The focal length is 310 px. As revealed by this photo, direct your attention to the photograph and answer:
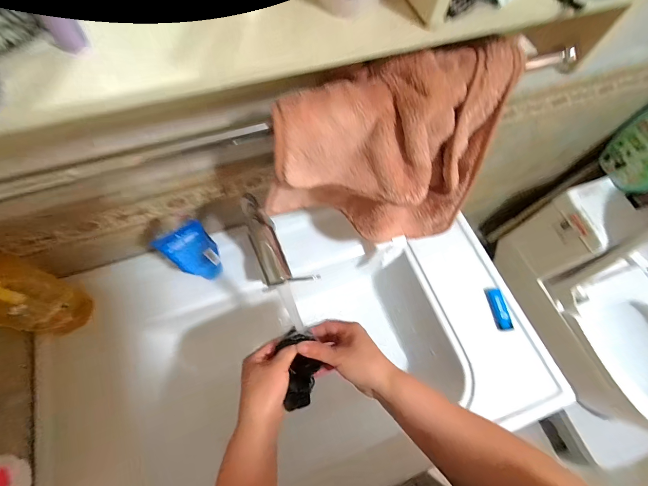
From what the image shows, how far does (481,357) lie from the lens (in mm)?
590

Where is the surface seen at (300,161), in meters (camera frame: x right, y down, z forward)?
(-0.024, -0.081, 0.311)

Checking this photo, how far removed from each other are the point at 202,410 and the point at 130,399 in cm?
12.2

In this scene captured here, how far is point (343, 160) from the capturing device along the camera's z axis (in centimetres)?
34.0

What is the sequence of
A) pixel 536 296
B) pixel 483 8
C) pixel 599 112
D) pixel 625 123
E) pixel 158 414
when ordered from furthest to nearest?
pixel 536 296 → pixel 625 123 → pixel 599 112 → pixel 158 414 → pixel 483 8

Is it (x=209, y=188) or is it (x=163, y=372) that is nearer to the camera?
(x=209, y=188)

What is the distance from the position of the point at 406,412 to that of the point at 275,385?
0.505ft

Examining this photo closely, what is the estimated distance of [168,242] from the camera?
0.444m

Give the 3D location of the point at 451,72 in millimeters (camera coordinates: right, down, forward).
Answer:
(123, -164, 303)

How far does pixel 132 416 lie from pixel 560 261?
1171mm

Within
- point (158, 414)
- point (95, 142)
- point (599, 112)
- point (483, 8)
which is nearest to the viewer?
point (483, 8)

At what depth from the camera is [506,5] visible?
262 millimetres

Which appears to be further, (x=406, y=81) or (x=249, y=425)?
(x=249, y=425)

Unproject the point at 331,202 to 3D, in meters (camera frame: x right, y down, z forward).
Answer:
(0.012, -0.063, 0.492)

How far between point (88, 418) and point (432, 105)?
25.75 inches

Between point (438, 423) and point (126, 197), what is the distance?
1.546 feet

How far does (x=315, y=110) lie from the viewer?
0.279m

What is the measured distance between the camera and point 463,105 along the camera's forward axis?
0.321 metres

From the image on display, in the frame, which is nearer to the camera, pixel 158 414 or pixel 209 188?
pixel 209 188

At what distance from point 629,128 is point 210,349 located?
1.285m

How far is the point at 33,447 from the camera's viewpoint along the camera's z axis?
0.449 meters

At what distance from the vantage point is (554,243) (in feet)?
3.207

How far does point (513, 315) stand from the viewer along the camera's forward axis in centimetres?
56.4
